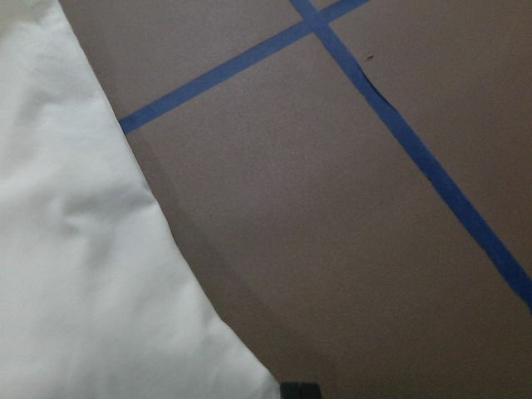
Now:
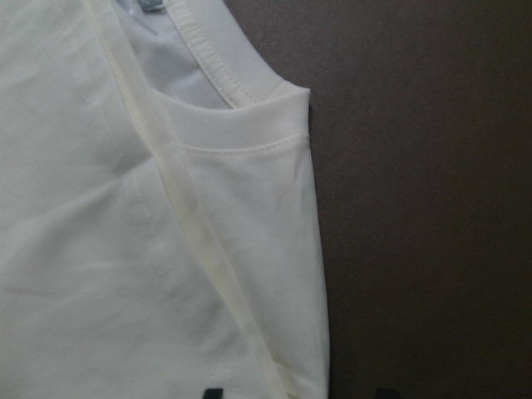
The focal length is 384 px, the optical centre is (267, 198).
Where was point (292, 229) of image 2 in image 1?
out of view
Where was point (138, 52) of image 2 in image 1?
out of view
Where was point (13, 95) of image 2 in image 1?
out of view
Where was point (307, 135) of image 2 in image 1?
out of view
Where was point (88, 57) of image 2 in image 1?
out of view
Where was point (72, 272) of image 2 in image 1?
out of view
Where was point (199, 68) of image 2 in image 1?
out of view
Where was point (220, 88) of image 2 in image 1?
out of view
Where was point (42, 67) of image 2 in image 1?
out of view
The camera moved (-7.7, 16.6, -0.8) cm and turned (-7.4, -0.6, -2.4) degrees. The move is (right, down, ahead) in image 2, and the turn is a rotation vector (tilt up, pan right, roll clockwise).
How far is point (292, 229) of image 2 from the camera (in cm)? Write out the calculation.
Same point in image 1: out of view, so can't triangulate
Estimated depth ≈ 16.8 cm
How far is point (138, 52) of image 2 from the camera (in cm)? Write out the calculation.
Same point in image 1: out of view, so can't triangulate
Estimated depth ≈ 19.0 cm
